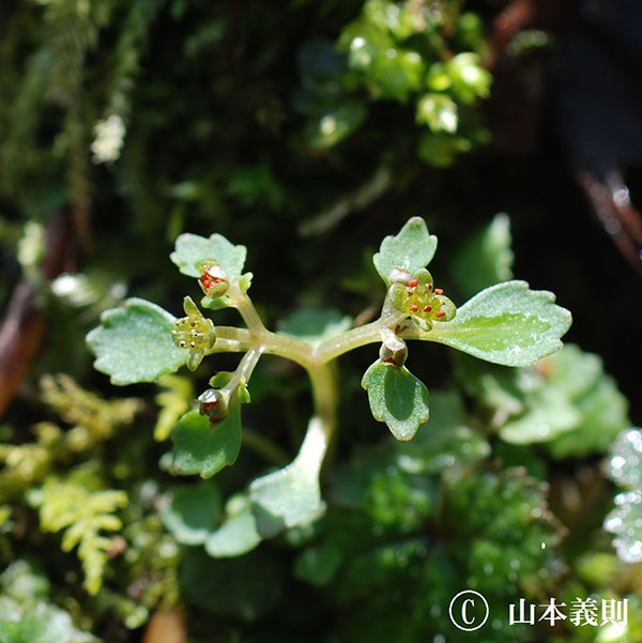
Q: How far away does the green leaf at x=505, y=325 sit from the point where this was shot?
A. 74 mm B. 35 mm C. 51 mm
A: A.
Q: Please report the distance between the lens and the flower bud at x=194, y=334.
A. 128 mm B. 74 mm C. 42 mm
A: B.
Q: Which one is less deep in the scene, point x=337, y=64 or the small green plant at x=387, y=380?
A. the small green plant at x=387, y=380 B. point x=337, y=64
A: A.
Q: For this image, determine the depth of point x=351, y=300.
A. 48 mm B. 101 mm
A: B.
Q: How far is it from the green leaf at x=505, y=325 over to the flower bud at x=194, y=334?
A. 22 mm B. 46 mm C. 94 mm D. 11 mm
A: A.
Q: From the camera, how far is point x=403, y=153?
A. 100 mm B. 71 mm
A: A.
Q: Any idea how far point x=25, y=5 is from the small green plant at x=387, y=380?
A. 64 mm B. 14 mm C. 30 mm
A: A.
